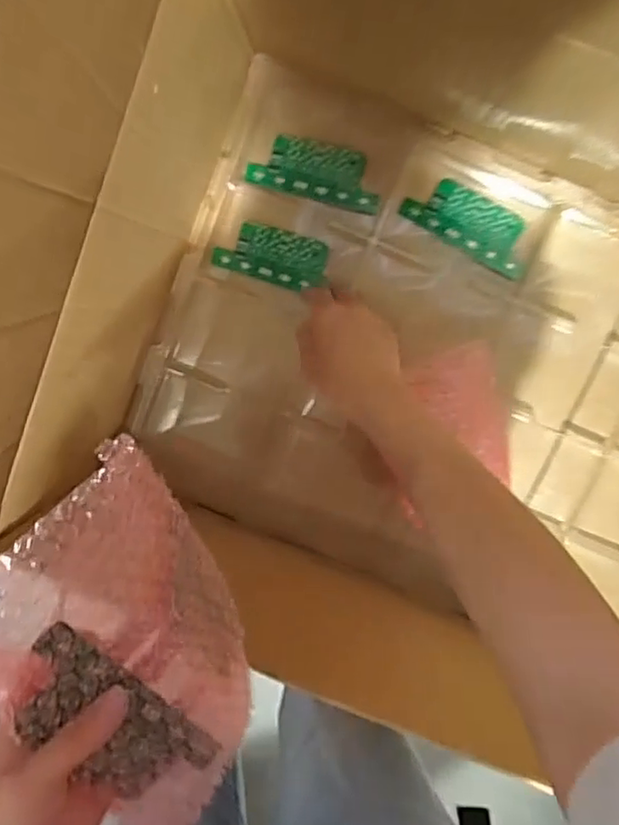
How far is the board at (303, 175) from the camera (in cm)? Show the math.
Edge pixels: (247, 163), (379, 199)
Physical span ≈ 13.6 cm
Apparent span = √((379 - 247)² + (199 - 163)²) = 137 px
Focal length ≈ 610 px
Depth = focal length · physical span / apparent span = 610 · 13.6 / 137 = 60.6 cm
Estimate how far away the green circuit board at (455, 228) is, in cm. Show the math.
Edge pixels: (401, 202), (519, 270)
Physical span ≈ 13.7 cm
Apparent span = √((519 - 401)² + (270 - 202)²) = 136 px
Depth = focal length · physical span / apparent span = 610 · 13.7 / 136 = 61.4 cm
